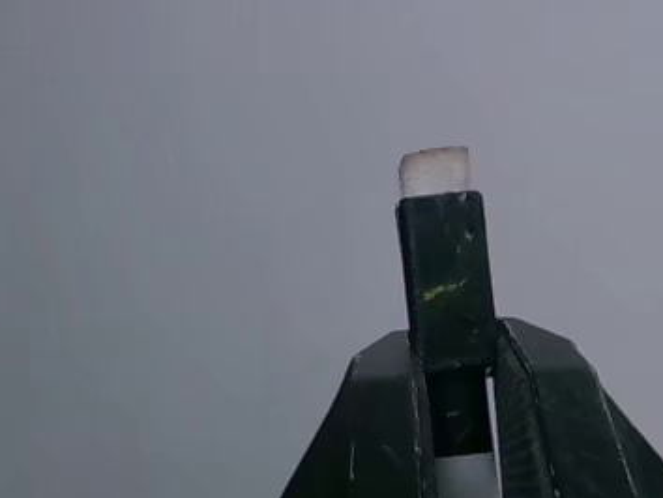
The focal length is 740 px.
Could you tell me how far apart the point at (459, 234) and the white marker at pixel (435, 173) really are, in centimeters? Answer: 0.9
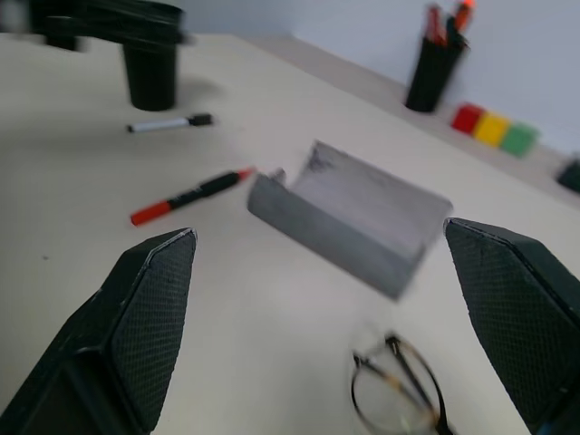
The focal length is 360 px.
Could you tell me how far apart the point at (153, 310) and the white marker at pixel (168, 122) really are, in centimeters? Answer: 40.7
